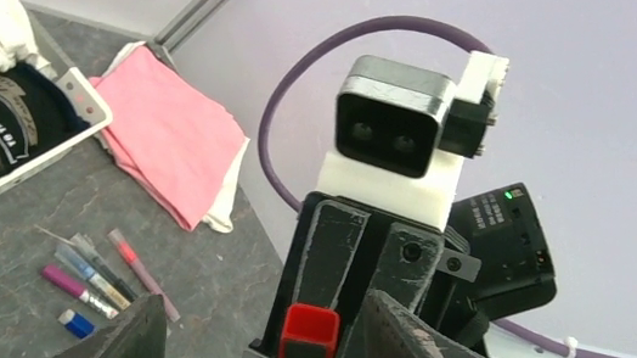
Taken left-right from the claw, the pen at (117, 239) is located 161 millimetres left.
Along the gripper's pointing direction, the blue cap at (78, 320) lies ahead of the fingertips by 161 millimetres.
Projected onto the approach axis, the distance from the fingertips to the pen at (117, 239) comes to 277 millimetres.
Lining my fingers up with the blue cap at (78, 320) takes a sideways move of 169 millimetres left.
